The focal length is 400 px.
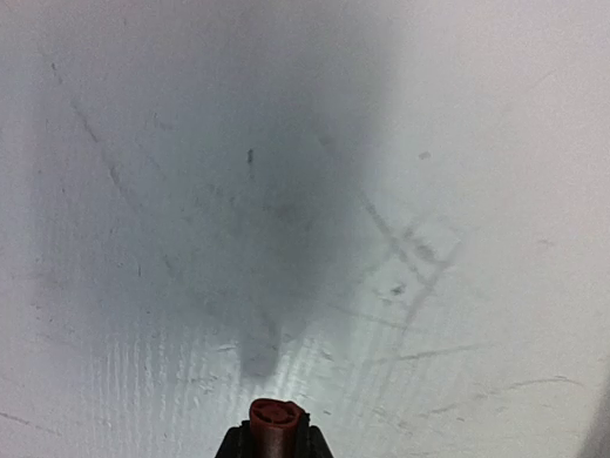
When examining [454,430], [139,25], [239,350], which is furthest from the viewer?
[454,430]

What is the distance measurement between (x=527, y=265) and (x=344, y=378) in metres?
0.08

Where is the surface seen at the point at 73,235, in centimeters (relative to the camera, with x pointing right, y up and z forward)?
(-7.0, -0.2, 10.6)

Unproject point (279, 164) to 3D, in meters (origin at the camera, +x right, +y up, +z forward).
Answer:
(-0.007, 0.018, 0.112)

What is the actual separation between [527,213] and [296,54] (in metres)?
0.09

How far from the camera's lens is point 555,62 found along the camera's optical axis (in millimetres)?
117

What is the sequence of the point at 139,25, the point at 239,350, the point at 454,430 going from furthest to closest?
1. the point at 454,430
2. the point at 239,350
3. the point at 139,25

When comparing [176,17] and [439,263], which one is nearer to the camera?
[176,17]

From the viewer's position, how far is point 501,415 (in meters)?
0.14

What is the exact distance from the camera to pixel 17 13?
8.9cm

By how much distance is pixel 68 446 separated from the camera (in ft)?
0.40

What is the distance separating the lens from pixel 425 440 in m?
0.14

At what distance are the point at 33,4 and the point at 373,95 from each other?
0.360 ft

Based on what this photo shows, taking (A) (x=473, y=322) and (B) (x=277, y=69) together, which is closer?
(B) (x=277, y=69)

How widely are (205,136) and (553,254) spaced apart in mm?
129

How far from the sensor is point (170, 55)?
0.331ft

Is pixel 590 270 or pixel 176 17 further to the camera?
pixel 590 270

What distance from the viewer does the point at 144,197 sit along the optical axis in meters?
0.11

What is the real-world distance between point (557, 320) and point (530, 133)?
7.6 cm

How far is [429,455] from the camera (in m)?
0.14

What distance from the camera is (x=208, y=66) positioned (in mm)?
103

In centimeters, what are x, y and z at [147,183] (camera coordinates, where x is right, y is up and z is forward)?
(-4.5, 1.3, 10.7)

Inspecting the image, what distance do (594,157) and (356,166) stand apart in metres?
0.10
